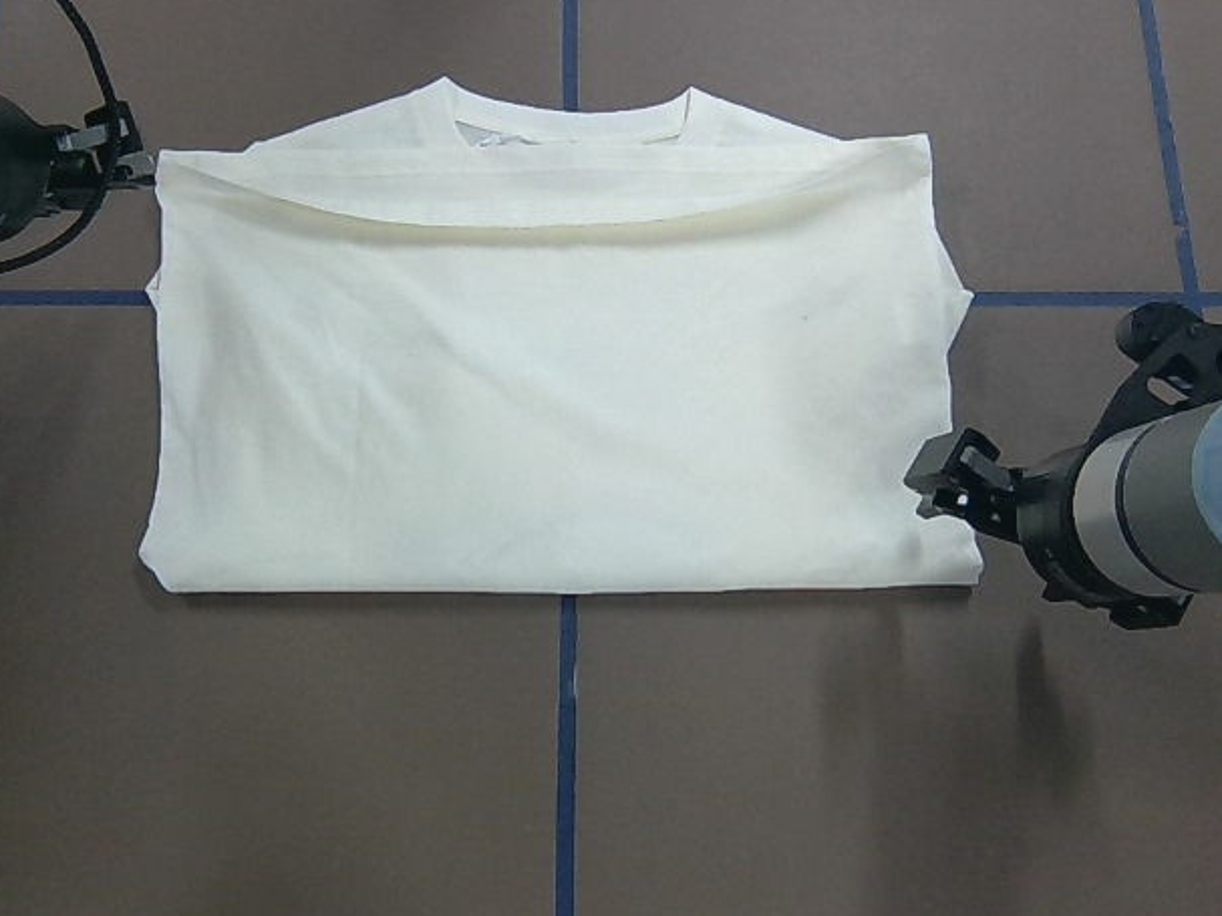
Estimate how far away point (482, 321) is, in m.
0.885
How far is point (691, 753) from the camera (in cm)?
79.9
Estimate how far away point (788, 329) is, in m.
0.886
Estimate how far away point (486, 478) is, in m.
0.845
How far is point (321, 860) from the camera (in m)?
0.775
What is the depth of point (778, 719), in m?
0.805
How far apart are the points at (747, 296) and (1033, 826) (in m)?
0.359
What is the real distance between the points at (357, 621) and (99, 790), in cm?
16.9
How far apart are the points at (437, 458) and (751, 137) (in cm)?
30.3
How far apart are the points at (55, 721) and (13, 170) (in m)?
0.317
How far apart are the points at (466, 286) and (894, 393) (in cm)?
27.6
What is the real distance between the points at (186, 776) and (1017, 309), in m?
0.579
